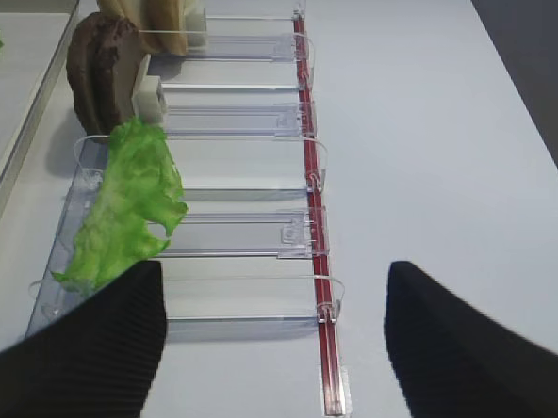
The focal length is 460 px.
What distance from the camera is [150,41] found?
0.40 m

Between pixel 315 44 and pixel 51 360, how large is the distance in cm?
44.5

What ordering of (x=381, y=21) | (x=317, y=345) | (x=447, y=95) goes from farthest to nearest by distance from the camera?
(x=381, y=21)
(x=447, y=95)
(x=317, y=345)

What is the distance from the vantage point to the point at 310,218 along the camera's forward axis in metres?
0.34

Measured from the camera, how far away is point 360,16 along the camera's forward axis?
498mm

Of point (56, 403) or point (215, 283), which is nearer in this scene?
point (56, 403)

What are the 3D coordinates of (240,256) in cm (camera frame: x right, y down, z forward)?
(-2.7, 3.3, 32.5)

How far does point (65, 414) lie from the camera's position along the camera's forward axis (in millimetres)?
69

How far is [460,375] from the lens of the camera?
0.260 feet

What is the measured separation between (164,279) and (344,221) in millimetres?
135

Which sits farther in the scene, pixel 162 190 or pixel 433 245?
pixel 433 245

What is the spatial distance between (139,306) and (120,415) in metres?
0.02

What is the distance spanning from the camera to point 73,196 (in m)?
0.35

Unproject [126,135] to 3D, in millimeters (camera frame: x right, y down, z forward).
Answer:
(-93, -45, 279)

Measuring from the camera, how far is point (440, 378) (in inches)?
3.47

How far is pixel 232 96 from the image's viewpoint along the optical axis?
0.42m

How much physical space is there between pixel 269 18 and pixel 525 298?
361mm

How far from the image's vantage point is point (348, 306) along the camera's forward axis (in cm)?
30.6

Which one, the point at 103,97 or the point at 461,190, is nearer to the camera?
the point at 103,97

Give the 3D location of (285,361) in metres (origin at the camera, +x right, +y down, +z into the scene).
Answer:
(0.004, 0.093, 0.284)

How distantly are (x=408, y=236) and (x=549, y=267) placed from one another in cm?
9.8

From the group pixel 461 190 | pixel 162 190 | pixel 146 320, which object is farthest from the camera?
pixel 461 190

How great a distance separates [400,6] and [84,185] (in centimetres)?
38.9
